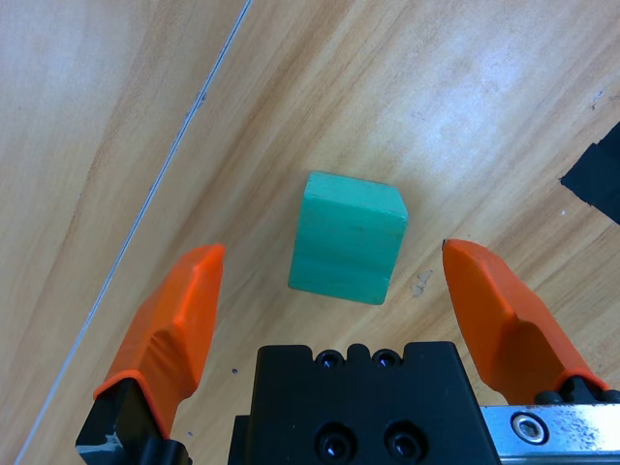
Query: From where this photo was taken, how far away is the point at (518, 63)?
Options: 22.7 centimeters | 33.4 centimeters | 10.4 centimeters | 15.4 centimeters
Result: 15.4 centimeters
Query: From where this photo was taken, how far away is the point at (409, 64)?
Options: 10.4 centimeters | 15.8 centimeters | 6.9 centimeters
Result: 15.8 centimeters
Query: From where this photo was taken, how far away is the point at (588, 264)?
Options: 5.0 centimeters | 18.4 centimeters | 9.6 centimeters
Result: 18.4 centimeters
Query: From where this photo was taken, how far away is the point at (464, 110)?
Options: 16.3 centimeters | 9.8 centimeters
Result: 16.3 centimeters
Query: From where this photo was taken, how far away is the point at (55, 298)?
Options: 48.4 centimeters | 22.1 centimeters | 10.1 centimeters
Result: 22.1 centimeters
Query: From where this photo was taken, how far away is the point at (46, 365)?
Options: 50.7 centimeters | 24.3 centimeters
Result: 24.3 centimeters
